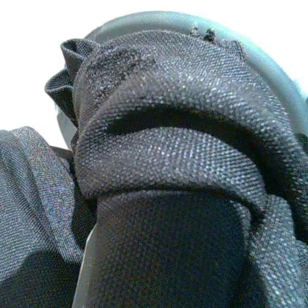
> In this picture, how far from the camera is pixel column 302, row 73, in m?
Close to 0.303 metres.
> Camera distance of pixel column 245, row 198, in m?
About 0.073 metres from the camera.
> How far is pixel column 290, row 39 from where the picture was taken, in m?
About 0.288 metres from the camera.
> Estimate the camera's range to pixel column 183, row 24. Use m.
About 0.268 metres.
